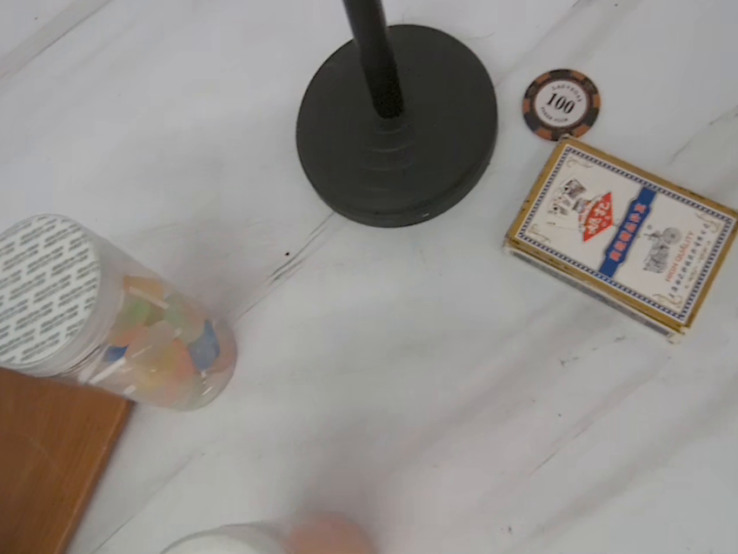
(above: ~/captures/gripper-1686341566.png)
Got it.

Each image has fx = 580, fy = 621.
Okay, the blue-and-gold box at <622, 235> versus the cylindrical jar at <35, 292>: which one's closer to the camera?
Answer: cylindrical jar
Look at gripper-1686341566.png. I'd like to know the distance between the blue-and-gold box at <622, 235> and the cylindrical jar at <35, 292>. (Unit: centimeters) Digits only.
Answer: 24.3
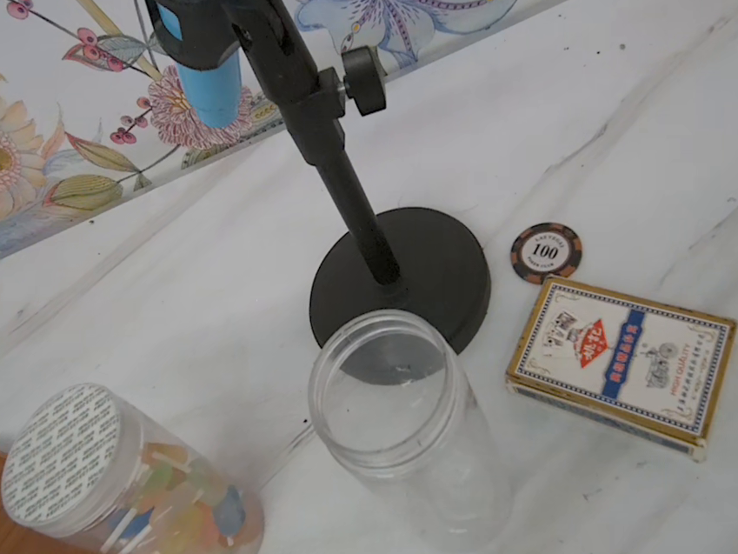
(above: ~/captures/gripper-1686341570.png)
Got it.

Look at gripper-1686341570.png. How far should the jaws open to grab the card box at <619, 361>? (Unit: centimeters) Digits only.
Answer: 6.0
